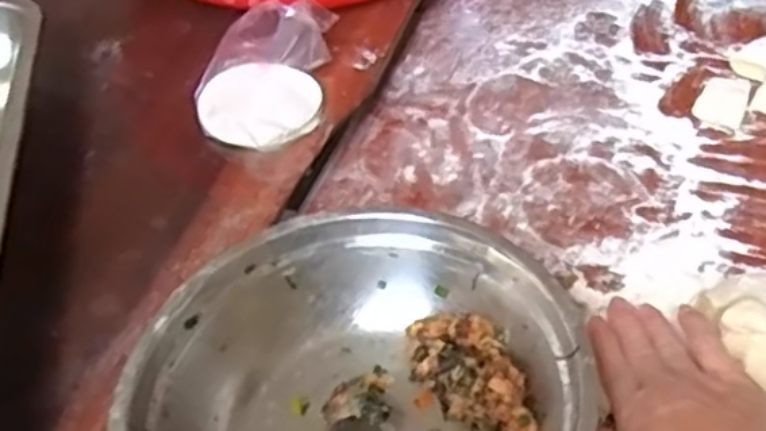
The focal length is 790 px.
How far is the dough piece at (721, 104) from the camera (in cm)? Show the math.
Endpoints: (734, 77), (719, 129)
Real span ≈ 4.5 cm
Apparent span = √((734 − 719)² + (129 − 77)²) = 54 px
Distance from the camera = focal length × real span ÷ apparent span = 790 × 4.5 ÷ 54 = 65.8 cm
